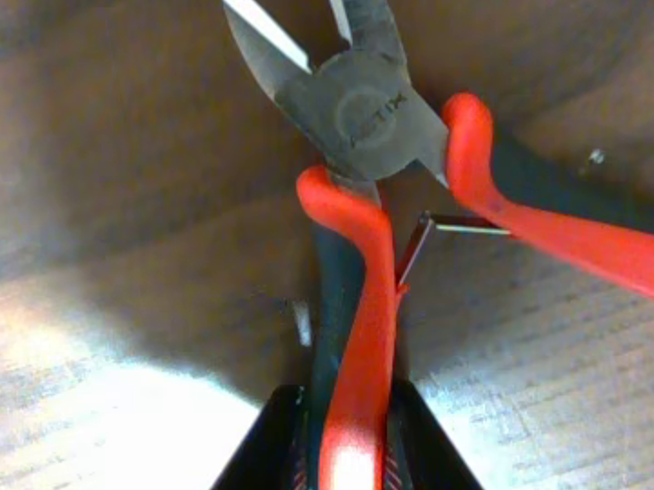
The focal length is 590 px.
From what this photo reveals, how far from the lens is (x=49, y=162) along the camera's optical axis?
80 mm

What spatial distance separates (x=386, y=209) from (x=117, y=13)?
43 millimetres

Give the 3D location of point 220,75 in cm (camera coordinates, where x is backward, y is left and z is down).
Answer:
(-7.5, 1.4, -2.2)

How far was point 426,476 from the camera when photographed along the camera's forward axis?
0.209 feet

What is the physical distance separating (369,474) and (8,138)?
0.07m

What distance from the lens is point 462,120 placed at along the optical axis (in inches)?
2.93

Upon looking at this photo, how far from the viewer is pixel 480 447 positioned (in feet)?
0.34

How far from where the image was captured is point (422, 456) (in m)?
0.07

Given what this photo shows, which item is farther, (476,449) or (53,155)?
(476,449)

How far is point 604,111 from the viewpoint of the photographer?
77 millimetres

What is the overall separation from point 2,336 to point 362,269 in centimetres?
5.7

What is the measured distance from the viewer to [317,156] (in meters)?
0.08

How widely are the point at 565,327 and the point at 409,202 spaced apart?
0.03 metres

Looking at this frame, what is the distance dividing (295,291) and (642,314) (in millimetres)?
54

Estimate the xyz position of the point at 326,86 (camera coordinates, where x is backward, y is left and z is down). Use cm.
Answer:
(-7.3, 0.0, -2.0)

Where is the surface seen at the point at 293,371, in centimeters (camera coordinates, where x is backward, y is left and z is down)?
(-9.5, 0.5, 2.0)

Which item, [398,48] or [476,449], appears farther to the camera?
[476,449]

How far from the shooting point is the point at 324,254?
0.09 m

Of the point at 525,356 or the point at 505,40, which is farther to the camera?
the point at 525,356

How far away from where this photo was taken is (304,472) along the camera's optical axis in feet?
0.28
